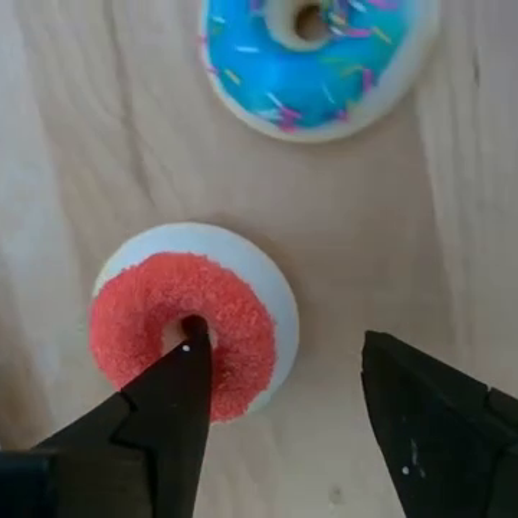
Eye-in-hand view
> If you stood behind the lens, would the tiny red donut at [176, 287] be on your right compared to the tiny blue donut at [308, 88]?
No
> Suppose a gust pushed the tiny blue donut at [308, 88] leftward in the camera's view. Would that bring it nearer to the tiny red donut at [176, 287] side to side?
Yes
